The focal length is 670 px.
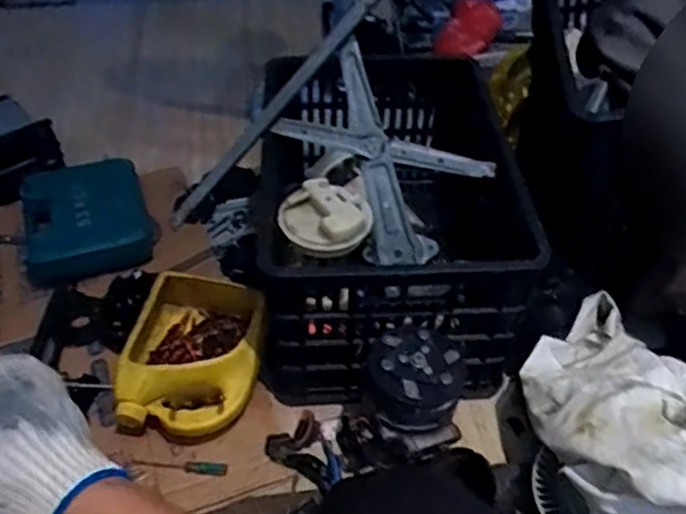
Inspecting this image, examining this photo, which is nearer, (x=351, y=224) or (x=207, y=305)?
(x=351, y=224)

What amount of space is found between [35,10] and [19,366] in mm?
1277

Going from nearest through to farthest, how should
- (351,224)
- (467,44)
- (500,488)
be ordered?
(500,488) < (351,224) < (467,44)

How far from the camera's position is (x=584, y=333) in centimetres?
92.3

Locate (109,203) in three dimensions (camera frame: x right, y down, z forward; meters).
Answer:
(-0.368, -0.084, 1.061)

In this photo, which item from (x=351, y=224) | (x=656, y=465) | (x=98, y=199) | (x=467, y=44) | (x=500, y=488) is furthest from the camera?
(x=467, y=44)

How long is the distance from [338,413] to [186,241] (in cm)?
42.6

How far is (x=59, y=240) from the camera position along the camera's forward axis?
103.3cm

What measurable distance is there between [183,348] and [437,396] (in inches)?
15.21

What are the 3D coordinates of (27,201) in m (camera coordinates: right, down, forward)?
(-0.508, -0.089, 1.085)

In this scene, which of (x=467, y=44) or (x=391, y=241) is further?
(x=467, y=44)

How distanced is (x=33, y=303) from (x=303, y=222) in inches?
18.67

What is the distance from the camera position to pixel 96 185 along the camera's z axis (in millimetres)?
1082

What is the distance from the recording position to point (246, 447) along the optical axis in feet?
2.914

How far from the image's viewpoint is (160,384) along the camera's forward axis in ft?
2.763

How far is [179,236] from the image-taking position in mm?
1164

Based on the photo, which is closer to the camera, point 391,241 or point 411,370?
point 411,370

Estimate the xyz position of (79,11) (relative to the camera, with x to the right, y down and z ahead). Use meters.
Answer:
(-0.620, -0.580, 1.585)

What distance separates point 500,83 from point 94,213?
0.807 metres

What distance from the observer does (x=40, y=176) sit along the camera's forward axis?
3.501ft

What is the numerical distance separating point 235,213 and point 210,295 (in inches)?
10.28

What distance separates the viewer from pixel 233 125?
1.436 meters

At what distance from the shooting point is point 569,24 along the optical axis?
4.031ft
